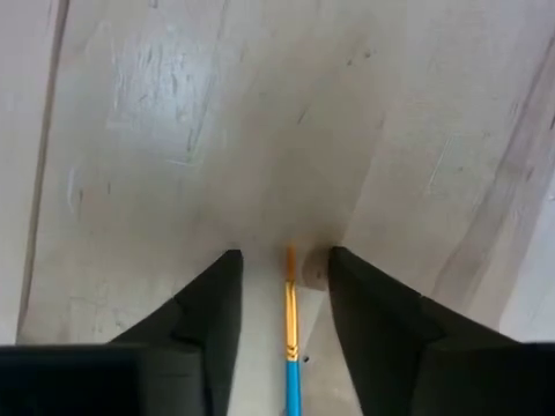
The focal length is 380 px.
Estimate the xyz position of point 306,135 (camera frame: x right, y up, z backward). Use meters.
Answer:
(0.006, 0.014, -0.075)

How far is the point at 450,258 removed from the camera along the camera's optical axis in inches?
3.43

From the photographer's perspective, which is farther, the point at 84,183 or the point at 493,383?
the point at 84,183

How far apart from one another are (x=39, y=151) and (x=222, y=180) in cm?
3.8

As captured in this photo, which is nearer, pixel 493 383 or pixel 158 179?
pixel 493 383

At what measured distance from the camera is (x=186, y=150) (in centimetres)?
7.5

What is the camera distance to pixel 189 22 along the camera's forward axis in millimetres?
70

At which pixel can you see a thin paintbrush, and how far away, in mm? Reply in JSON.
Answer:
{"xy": [290, 348], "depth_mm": 89}

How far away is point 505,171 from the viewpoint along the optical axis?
81mm

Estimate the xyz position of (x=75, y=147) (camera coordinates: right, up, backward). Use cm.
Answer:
(-4.1, 1.2, -7.4)

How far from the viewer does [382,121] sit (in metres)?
0.074

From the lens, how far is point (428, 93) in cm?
7.6

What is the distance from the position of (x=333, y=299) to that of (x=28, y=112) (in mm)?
75

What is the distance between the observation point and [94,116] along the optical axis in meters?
0.072

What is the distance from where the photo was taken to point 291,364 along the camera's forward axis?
9.1cm

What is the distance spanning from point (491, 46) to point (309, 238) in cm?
5.1

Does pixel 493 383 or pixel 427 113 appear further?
pixel 427 113

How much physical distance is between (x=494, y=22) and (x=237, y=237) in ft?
0.213
